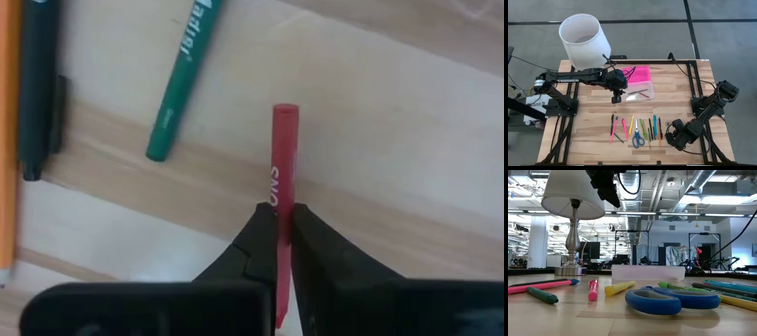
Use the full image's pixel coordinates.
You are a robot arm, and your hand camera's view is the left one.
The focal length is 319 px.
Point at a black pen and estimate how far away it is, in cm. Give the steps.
Pixel: (39, 73)
Edge pixels: (21, 82), (66, 84)
Size in pixels = √((66 - 21)² + (84 - 82)²) = 45 px
Real size ≈ 1.5 cm
Depth = focal length · real size / size in pixels = 319 · 1.5 / 45 = 10.6 cm
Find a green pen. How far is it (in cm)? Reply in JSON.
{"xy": [187, 68], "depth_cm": 10.6}
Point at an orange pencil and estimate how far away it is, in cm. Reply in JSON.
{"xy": [5, 122], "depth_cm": 11.8}
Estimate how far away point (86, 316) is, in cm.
3.7
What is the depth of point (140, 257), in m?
0.139
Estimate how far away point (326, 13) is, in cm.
10.2
